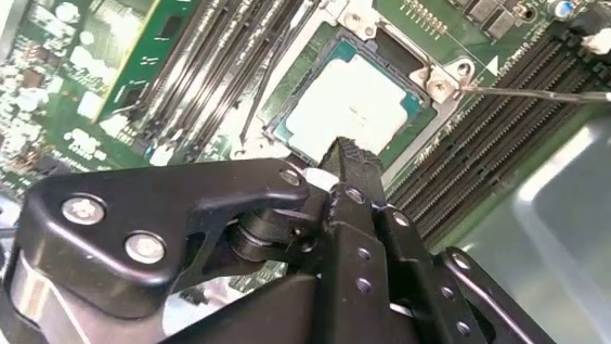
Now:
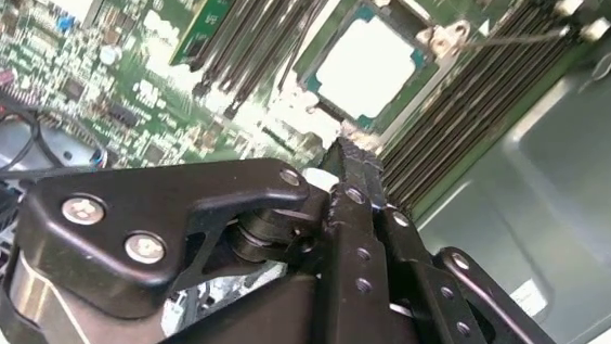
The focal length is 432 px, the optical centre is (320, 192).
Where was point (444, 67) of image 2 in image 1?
[444, 113]
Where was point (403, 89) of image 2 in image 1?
[394, 138]
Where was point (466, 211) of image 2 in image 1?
hidden
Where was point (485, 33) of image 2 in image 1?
[494, 71]
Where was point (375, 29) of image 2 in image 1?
[357, 69]
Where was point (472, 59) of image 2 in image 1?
[477, 103]
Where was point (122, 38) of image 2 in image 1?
[46, 78]
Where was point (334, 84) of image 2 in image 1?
[308, 134]
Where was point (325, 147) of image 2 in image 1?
hidden
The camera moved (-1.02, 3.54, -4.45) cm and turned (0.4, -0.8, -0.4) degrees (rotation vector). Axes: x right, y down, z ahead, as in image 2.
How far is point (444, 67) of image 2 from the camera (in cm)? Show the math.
Match in image 1: (444, 113)
Lens distortion: small
With the camera's turn undone = (444, 113) rotated by (-0.4, 0.8, 0.4) degrees = (451, 117)
Shift in y = 117 - 67 = 50 px
Pixels from centre = 117 - 192 = -75 px
Depth = (focal length × move down - pixels from centre × move ahead) / shift = (432 × 3.54 - (-75) × (-4.45)) / 50 = (1529.28 - 333.75) / 50 = 1195.53 / 50 = 23.9 cm
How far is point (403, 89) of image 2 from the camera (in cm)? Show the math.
Match in image 1: (394, 138)
Lens distortion: small
With the camera's turn undone = (394, 138) rotated by (-0.4, 0.8, 0.4) degrees = (401, 141)
Shift in y = 141 - 89 = 52 px
Pixels from centre = 141 - 192 = -51 px
Depth = (focal length × move down - pixels from centre × move ahead) / shift = (432 × 3.54 - (-51) × (-4.45)) / 52 = (1529.28 - 226.95) / 52 = 1302.33 / 52 = 25.0 cm
